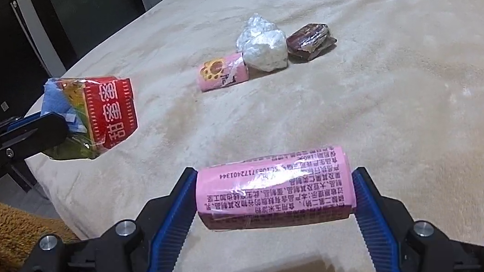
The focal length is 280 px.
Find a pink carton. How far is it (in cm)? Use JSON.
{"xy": [298, 188], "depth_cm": 10.4}
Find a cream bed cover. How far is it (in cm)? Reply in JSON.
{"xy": [481, 82], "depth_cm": 24.2}
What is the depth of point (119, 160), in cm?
29.5
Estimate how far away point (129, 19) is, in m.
1.491
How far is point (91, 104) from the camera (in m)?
0.134
